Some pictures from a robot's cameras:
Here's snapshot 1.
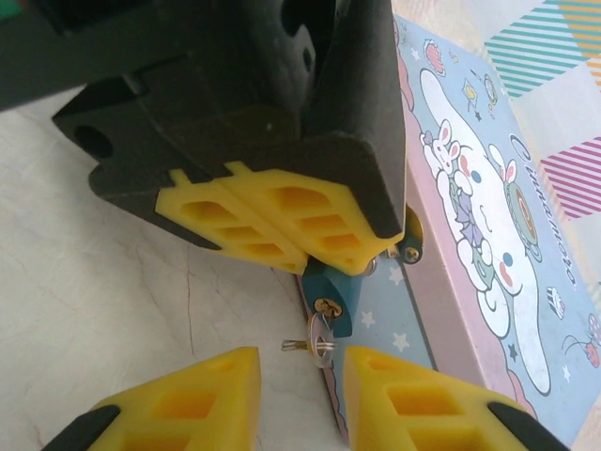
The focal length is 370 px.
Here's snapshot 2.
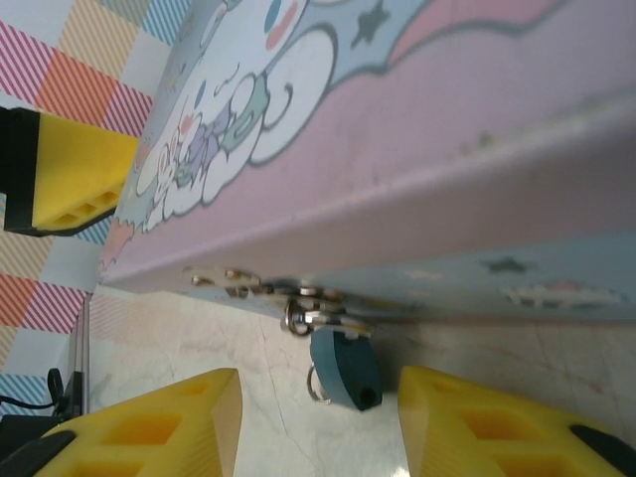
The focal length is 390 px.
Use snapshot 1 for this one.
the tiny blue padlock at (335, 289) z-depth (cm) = 9.5
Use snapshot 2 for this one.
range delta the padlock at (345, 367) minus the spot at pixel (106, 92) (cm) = -50.1
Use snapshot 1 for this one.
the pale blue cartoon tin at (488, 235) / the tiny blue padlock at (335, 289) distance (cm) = 7.9
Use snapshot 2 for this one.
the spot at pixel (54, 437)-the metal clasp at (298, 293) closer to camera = spot at pixel (54, 437)
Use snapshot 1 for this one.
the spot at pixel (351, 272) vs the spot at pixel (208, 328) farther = spot at pixel (208, 328)
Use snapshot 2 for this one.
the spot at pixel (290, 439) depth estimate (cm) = 14.5
